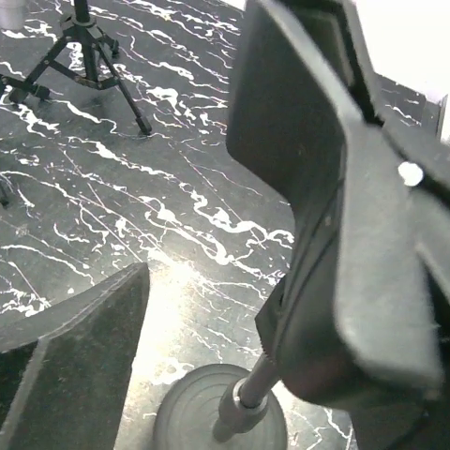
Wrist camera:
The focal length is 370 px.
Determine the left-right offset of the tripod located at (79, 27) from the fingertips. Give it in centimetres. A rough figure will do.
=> left: 17 centimetres
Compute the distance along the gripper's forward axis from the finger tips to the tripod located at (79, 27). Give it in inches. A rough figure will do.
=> approx. 13 inches
